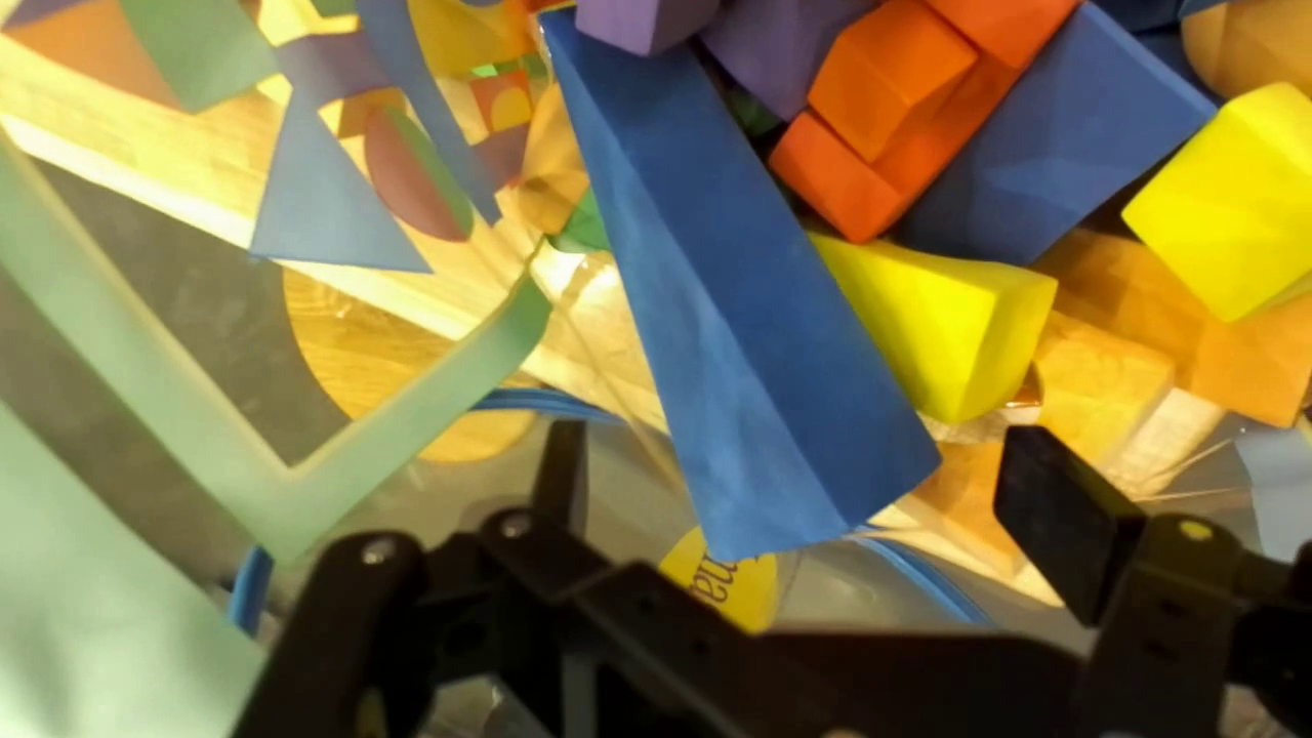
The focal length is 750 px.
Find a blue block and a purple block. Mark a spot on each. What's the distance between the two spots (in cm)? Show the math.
Blue block: at (1100, 111), depth ~ 18.0 cm
Purple block: at (630, 32), depth ~ 17.7 cm
Offset across the image ~ 11.3 cm
Depth offset = 18.0 - 17.7 = 0.3 cm
Straight-line distance = sqrt(offset across the image**2 + depth offset**2) = sqrt(11.3**2 + 0.3**2) = 11.3 cm
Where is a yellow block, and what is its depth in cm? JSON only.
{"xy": [1218, 213], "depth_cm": 17.1}
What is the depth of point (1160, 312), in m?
0.21
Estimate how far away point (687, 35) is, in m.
0.19
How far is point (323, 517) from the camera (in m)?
0.15
